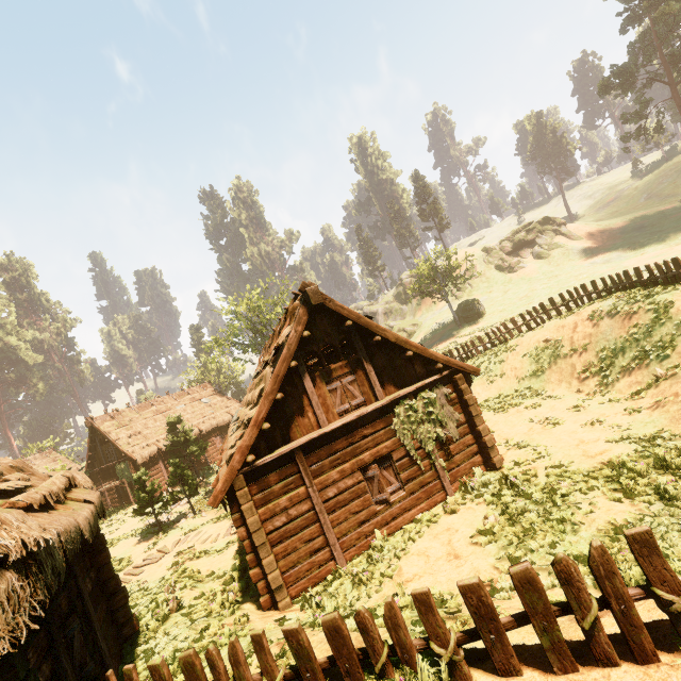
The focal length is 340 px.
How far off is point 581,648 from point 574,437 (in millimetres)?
8935

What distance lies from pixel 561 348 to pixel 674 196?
56.6m

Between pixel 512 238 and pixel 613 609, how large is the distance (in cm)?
5783

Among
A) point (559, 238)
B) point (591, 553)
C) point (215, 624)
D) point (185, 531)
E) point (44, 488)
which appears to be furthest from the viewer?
point (559, 238)

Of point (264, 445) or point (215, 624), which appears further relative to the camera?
point (264, 445)

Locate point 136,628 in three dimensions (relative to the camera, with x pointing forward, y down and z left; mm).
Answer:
(8547, 7225, 5115)

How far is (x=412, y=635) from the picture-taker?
4918mm

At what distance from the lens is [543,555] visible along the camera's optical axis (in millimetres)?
7098

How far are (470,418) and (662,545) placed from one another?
224 inches

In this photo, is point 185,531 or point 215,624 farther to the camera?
point 185,531

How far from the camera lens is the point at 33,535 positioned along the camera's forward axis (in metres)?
4.37

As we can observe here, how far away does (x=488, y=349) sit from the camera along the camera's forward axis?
2381 centimetres

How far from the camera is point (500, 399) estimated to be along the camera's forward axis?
19.0m

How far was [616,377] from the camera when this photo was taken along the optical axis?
14.0m

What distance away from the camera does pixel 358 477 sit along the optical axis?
33.4 ft

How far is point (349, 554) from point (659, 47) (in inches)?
2242

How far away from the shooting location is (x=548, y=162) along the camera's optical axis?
71.9 m

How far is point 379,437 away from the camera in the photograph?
1059 centimetres

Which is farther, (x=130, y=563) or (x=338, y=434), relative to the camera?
(x=130, y=563)

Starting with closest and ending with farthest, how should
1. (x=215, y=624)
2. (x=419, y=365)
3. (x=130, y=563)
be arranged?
(x=215, y=624) → (x=419, y=365) → (x=130, y=563)

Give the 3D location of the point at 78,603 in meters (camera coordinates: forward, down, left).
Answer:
(6.69, 5.18, 5.15)

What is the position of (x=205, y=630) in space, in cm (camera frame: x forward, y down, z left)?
(770, 656, 304)

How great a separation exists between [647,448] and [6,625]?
1306cm
